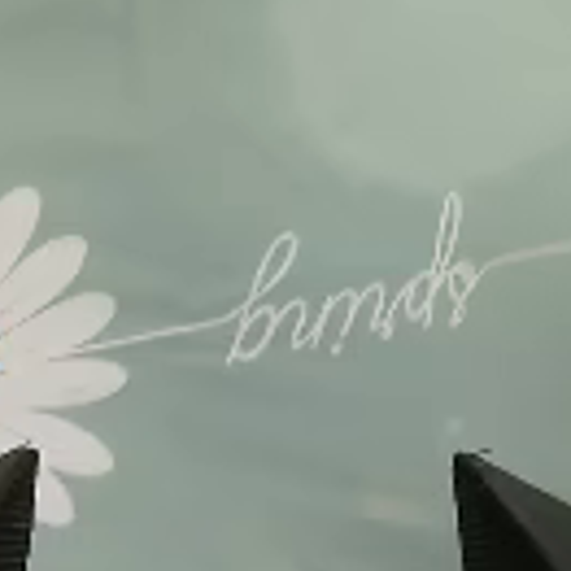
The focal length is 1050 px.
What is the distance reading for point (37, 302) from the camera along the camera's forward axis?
297 millimetres

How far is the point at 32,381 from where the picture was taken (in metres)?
0.298

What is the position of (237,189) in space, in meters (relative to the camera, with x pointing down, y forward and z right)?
(-0.030, 0.324, -0.015)

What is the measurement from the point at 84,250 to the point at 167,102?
0.167 ft

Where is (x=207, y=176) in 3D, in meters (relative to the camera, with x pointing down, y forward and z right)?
(-0.033, 0.320, -0.024)

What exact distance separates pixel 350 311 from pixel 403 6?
10.2cm

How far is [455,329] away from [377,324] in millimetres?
32

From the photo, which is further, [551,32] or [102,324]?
[551,32]

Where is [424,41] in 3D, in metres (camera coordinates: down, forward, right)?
(-0.081, 0.352, 0.046)

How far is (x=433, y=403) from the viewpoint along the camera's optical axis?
0.362m

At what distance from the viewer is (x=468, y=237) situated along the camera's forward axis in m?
0.365

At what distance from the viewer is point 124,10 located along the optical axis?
30.6 cm

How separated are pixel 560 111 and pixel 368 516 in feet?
0.523

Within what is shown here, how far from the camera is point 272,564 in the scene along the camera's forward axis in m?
0.336

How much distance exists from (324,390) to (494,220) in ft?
0.287

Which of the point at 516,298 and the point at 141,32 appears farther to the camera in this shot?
the point at 516,298

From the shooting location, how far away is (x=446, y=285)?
14.23 inches

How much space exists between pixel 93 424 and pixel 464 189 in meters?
0.150

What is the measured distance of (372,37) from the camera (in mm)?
343

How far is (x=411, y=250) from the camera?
354 millimetres

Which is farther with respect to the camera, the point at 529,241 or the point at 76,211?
the point at 529,241
